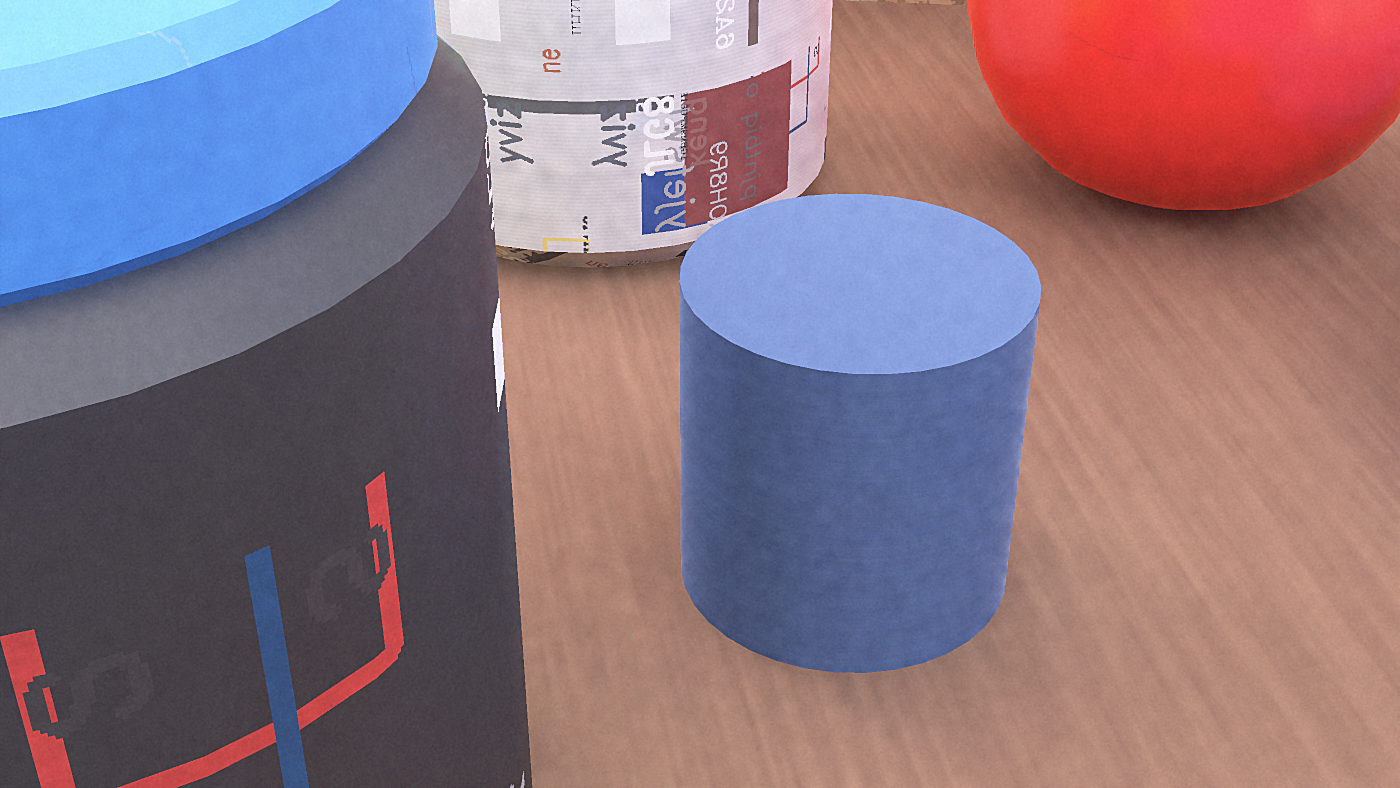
The distance of the cylinder at column 852, row 427 from the spot at column 366, row 157 is about 77 mm.
The distance of the spot at column 398, row 258 from the spot at column 1204, row 557 is about 135 mm.
The distance of the spot at column 697, row 588 from the spot at column 683, row 662 is about 10 mm.
The distance of the spot at column 794, row 581 from the spot at column 526, row 661 is about 33 mm.
The distance from the camera to the spot at column 526, row 661 comes out to 212 mm.
